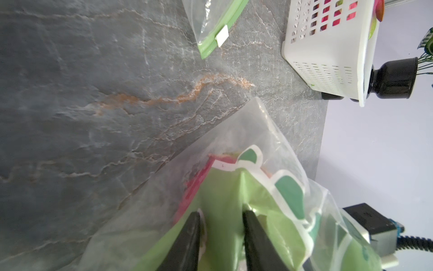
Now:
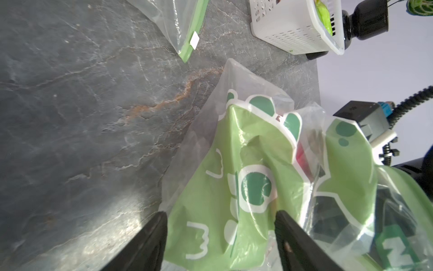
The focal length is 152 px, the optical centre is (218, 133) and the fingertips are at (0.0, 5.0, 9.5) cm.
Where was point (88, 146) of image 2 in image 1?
[21, 132]
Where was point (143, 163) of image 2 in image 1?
[107, 173]
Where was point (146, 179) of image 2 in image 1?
[105, 196]
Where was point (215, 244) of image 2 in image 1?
out of view
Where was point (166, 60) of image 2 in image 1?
[179, 48]
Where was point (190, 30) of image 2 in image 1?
[220, 22]
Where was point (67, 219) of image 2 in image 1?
out of view
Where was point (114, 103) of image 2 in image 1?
[87, 80]
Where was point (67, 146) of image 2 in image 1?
out of view
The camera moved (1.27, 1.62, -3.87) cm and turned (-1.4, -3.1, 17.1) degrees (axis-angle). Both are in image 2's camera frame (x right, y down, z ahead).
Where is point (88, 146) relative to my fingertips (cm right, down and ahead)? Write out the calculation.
In image 1: (21, 132)
Lens distortion: small
With the camera's turn undone = (21, 132) rotated by (1.4, 3.1, -17.1) degrees = (49, 181)
Disparity in x = 49 − 88 = -39 px
Pixels from centre = 49 − 218 = -169 px
Depth = (focal length × move right − pixels from centre × move ahead) ÷ disparity = (152 × 1.27 − (-169) × (-3.87)) ÷ (-39) = (193.04 − 654.03) ÷ (-39) = -460.99 ÷ (-39) = 11.8 cm
Right of the camera = (x − centre x) × depth ÷ focal length = (88 − 218) × 11.8 ÷ 152 = -10.1 cm
Down from the camera = (y − centre y) × depth ÷ focal length = (146 − 133) × 11.8 ÷ 152 = 1.0 cm
From the fingertips = (right, down, depth) − fingertips = (-10.1, 1.0, 11.8) − (0.0, 5.0, 9.5) = (-10.1, -4.0, 2.3) cm
Is that point where the fingertips would close? no
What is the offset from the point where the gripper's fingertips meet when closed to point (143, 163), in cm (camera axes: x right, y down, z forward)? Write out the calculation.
In image 1: (107, 173)
Lens distortion: small
With the camera's turn undone = (107, 173) rotated by (1.4, 3.1, -17.1) degrees = (135, 196)
Disparity in y = 196 − 163 = 33 px
Pixels from centre = 196 − 133 = 63 px
Depth = (focal length × move down − pixels from centre × move ahead) ÷ disparity = (152 × 1.62 − 63 × (-3.87)) ÷ 33 = (246.24 − (-243.81)) ÷ 33 = 490.05 ÷ 33 = 14.8 cm
Right of the camera ≈ -7.3 cm
Down from the camera ≈ 2.7 cm
From the fingertips = (right, down, depth) − fingertips = (-7.3, 2.7, 14.8) − (0.0, 5.0, 9.5) = (-7.3, -2.3, 5.3) cm
Is that point where the fingertips would close? no
